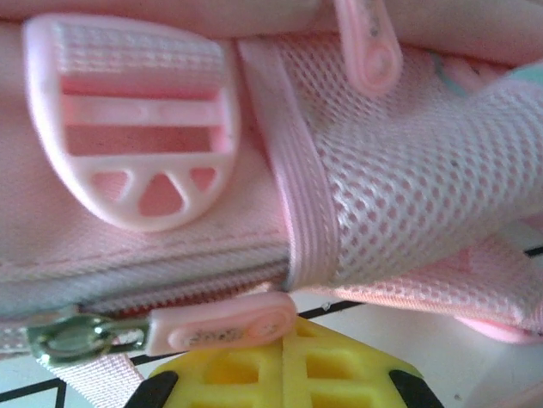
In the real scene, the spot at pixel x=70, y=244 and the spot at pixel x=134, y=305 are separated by 1.7 cm, point to point.
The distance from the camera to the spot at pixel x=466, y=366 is 12.7 cm.
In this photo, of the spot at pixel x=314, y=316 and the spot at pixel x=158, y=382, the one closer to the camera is the spot at pixel x=158, y=382.
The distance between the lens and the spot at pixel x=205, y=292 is 7.4 cm.
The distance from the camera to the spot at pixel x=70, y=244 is 6.4 cm.
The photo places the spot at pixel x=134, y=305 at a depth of 6.5 cm.
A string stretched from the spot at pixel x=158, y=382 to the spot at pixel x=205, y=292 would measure 2.0 cm.
